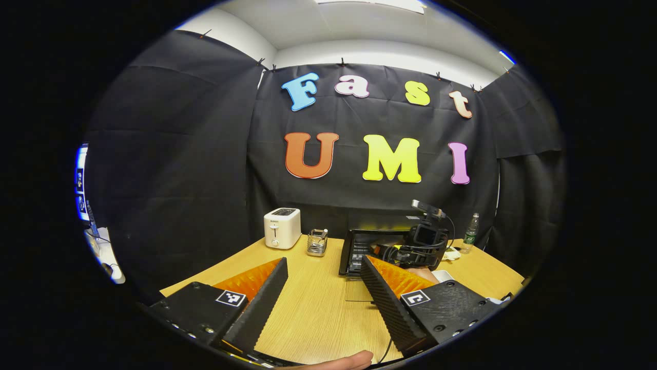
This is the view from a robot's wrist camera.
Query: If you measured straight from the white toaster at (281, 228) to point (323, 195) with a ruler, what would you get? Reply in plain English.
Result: Straight line: 337 mm.
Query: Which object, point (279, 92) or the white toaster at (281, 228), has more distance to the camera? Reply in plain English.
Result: Point (279, 92) is farther.
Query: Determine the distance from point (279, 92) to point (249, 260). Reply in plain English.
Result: About 1121 mm, straight-line.
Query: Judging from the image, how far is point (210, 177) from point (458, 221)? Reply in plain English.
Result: About 1406 mm apart.
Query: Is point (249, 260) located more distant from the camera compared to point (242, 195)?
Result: No
